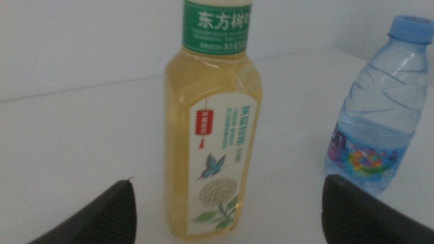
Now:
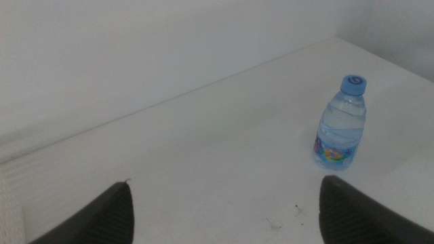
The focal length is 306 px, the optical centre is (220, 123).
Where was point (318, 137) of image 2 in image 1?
[340, 132]
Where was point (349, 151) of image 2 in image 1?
[395, 156]
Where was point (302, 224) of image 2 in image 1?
out of view
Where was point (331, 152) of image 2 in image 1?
[364, 156]
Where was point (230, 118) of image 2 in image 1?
hidden
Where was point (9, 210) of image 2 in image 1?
out of view
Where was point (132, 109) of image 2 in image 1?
[48, 88]
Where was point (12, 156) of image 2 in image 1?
out of view
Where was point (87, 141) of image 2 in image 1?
out of view
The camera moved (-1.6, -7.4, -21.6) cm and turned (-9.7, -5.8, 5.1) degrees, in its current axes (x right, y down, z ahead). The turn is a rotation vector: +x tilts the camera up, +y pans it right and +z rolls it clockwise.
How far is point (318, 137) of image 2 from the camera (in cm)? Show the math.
Same point in image 1: (340, 132)
Lens distortion: small
Without the rotation = (340, 132) rotated by (9.7, 5.8, -5.1) degrees = (377, 66)
Disparity in y = 66 - 137 = -71 px
Pixels from centre = 66 - 123 = -57 px
Depth = (focal length * move down - pixels from centre * move ahead) / disparity = (306 * (-7.4) - (-57) * (-21.6)) / (-71) = (-2264.4 - 1231.2) / (-71) = -3495.6 / (-71) = 49.2 cm
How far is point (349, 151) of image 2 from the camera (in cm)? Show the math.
Same point in image 1: (395, 156)
Lens distortion: small
Without the rotation = (395, 156) rotated by (9.7, 5.8, -5.1) degrees = (439, 86)
Disparity in x = 439 - 349 = 90 px
Pixels from centre = 439 - 220 = 219 px
Depth = (focal length * move right - pixels from centre * move ahead) / disparity = (306 * (-1.6) - 219 * (-21.6)) / 90 = (-489.6 - (-4730.4)) / 90 = 4240.8 / 90 = 47.1 cm
